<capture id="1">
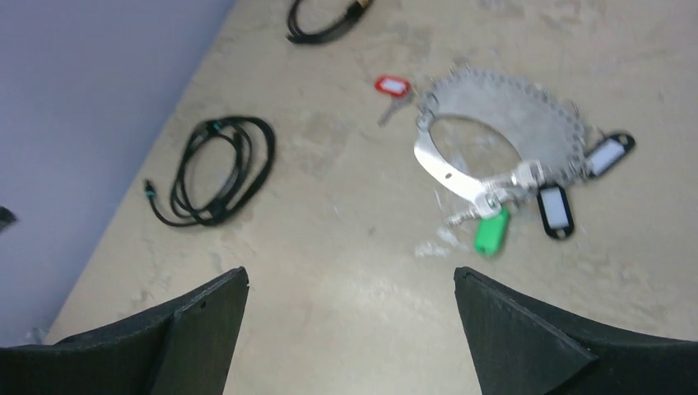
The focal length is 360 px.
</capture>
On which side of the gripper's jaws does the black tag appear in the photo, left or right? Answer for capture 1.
right
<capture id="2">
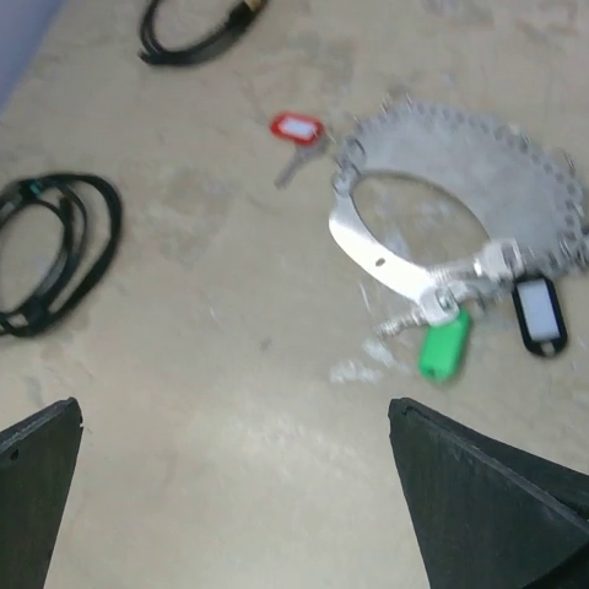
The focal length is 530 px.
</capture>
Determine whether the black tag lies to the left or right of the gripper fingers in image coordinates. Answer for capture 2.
right
